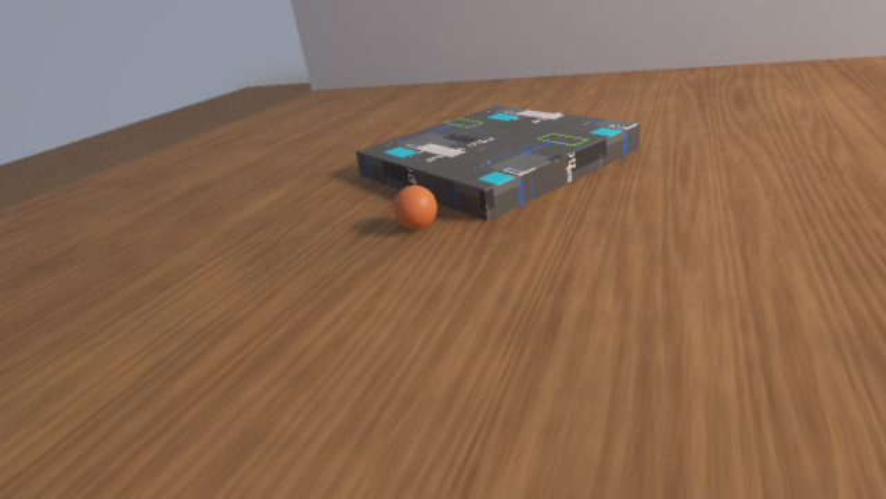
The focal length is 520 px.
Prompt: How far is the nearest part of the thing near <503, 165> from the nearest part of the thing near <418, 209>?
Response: 2.4 centimetres.

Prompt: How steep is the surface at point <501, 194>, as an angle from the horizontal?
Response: 90°.

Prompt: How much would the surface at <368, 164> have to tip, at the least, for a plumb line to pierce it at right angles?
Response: 89°.

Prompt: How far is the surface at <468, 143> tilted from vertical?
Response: 90°.

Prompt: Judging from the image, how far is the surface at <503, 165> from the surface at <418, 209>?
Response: 10.0 centimetres.

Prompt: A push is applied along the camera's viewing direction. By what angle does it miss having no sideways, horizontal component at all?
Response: 63°.

